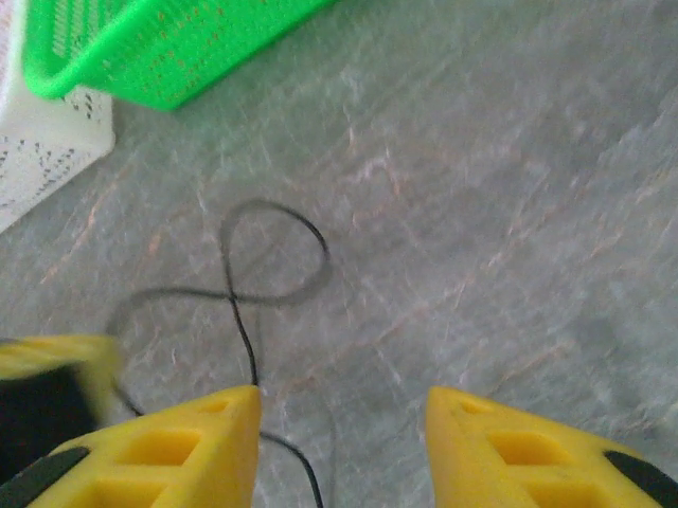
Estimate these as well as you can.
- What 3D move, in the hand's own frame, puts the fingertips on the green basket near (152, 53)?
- 132 mm to the left / 71 mm up / 245 mm forward
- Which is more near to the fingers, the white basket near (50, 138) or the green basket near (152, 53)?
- the green basket
